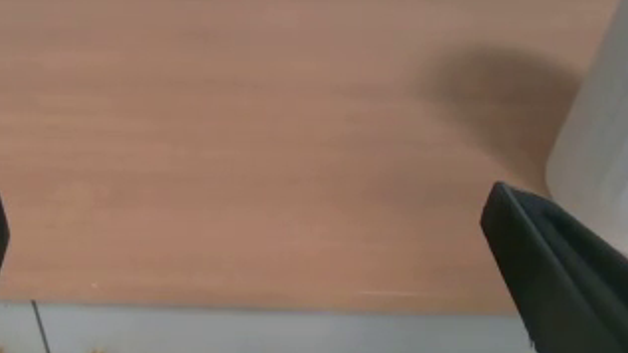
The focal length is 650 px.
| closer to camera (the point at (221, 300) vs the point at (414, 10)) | the point at (221, 300) |
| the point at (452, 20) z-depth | 804 millimeters |
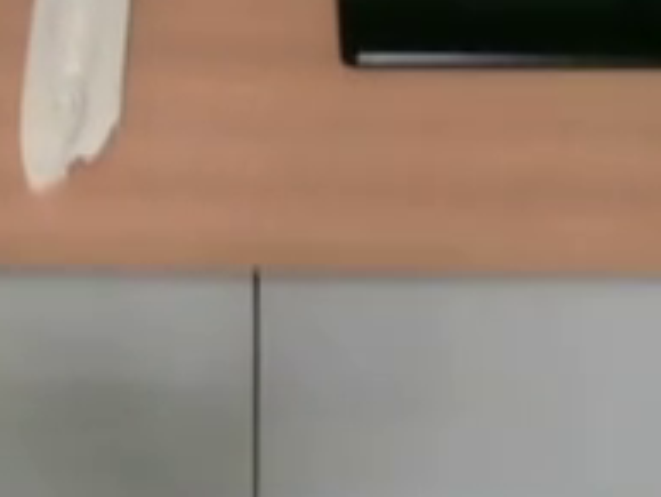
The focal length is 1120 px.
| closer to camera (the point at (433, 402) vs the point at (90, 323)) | the point at (90, 323) |
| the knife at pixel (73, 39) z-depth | 468 millimeters |
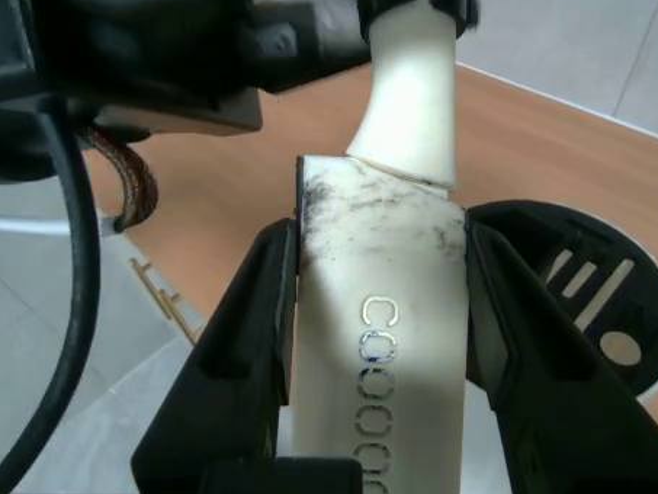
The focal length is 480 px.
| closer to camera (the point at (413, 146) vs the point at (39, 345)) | the point at (413, 146) |
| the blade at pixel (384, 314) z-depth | 121 millimeters |
